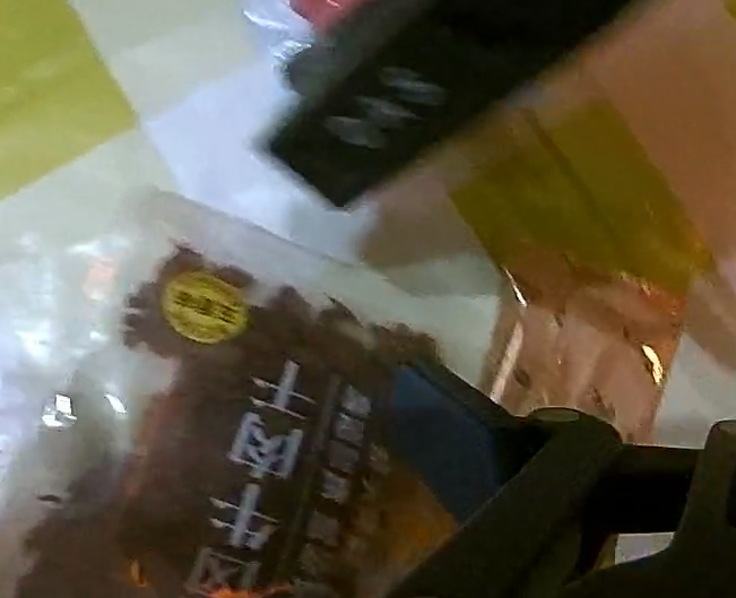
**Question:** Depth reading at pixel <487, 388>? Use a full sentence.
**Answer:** From the lens, pixel <487, 388> is about 19.3 cm away.

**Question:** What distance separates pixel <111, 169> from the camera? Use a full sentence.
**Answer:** From where the picture was taken, pixel <111, 169> is about 19.7 cm away.

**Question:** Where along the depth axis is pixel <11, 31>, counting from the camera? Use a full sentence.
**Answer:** The scene depth at pixel <11, 31> is 20.0 cm.

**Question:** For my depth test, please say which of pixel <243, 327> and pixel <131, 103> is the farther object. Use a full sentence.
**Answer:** From the camera's viewpoint, the farther of pixel <243, 327> and pixel <131, 103> is pixel <131, 103>.

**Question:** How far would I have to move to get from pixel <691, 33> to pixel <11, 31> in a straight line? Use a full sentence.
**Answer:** In the real scene, pixel <691, 33> and pixel <11, 31> are separated by 19.2 cm, point to point.

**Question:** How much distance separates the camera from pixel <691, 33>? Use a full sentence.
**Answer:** The scene depth at pixel <691, 33> is 22.8 cm.

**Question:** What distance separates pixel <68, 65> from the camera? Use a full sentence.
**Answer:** Looking through the camera, pixel <68, 65> is about 20.0 cm away.

